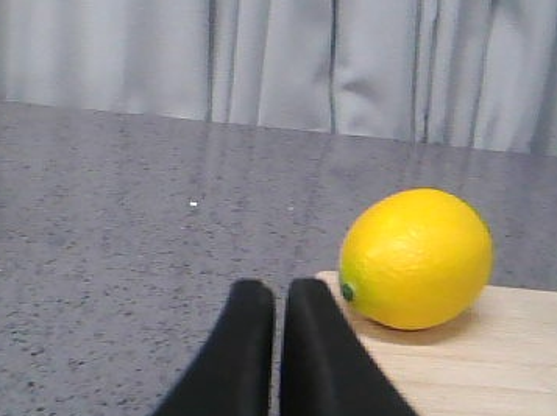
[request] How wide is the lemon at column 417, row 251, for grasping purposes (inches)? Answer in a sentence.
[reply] The true width of the lemon at column 417, row 251 is 3.0 in.
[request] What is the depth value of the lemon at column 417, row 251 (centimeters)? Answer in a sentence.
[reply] The lemon at column 417, row 251 sits 36.8 cm from the camera.
